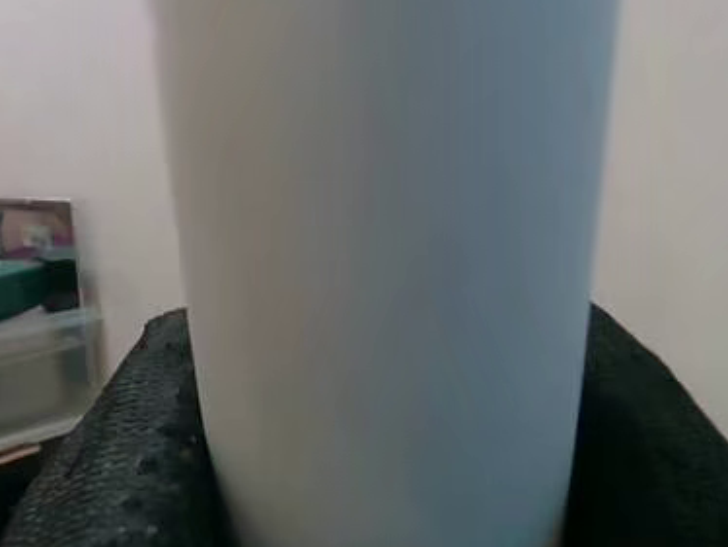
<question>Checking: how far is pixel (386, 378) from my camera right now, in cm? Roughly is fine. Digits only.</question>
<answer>6</answer>
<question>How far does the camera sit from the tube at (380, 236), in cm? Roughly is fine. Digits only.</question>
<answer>5</answer>
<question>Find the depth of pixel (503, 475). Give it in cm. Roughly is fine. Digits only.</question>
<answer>6</answer>
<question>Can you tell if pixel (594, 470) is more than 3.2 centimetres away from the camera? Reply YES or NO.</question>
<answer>YES.</answer>
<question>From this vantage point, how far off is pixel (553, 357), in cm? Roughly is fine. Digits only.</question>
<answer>6</answer>
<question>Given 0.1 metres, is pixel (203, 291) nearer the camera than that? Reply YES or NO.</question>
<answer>YES.</answer>
